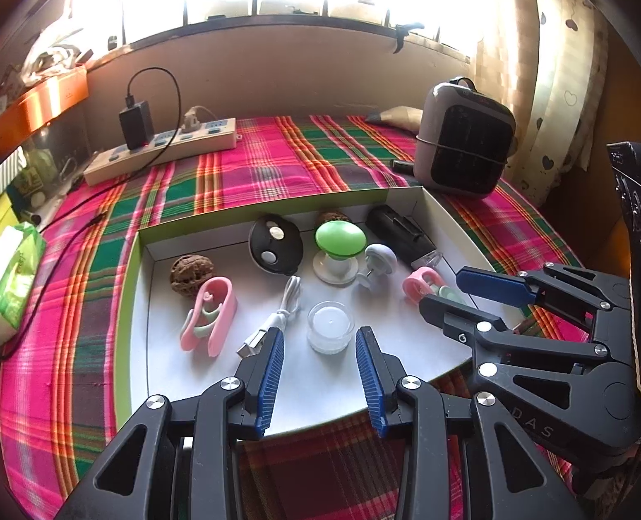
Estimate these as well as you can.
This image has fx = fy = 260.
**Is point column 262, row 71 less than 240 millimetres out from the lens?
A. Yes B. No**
B. No

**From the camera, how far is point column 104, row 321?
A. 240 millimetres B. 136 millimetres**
B. 136 millimetres

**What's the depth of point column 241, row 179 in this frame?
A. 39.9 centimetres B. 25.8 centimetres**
B. 25.8 centimetres

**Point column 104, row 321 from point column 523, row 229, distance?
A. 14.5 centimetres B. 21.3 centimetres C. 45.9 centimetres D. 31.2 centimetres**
C. 45.9 centimetres

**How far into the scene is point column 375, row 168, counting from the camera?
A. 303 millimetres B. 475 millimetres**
A. 303 millimetres

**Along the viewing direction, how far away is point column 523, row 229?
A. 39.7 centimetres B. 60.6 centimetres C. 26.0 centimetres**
C. 26.0 centimetres

